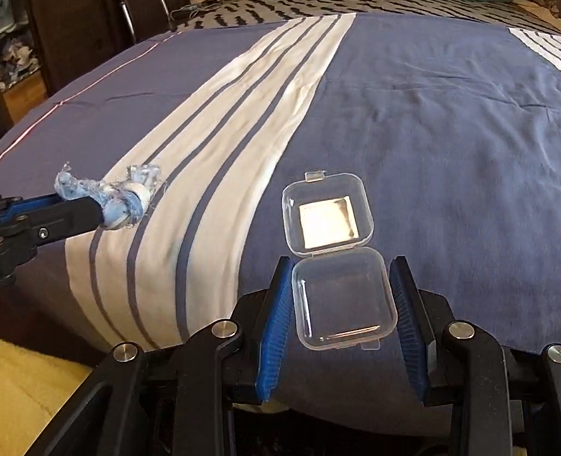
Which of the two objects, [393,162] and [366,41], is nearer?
[393,162]

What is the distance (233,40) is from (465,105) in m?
0.611

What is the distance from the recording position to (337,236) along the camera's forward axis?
135 millimetres

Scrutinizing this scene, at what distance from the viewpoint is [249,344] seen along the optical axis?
0.080 metres

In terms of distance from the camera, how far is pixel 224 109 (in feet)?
1.330

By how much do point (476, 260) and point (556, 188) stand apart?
12.1cm

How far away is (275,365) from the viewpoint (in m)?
0.083

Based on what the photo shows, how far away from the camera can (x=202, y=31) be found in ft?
2.960

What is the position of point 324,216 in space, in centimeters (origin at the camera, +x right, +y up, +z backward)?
(1.9, 0.5, -14.3)

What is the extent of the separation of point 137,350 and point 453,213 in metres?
0.210

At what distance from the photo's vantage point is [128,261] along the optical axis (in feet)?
0.841

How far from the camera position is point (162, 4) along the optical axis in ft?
5.103

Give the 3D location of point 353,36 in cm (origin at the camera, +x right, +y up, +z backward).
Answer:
(13.9, 38.9, -59.4)

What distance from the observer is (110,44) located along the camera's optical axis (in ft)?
4.706

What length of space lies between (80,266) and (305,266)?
0.251m

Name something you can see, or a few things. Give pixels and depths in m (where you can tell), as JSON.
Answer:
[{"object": "hinged lid", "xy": [328, 216], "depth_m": 0.142}, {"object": "bed", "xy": [476, 132], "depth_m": 0.274}, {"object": "small clear plastic box", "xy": [341, 297]}, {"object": "yellow rug", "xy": [18, 389]}]

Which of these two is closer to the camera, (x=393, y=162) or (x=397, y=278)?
(x=397, y=278)

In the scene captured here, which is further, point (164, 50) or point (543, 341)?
point (164, 50)
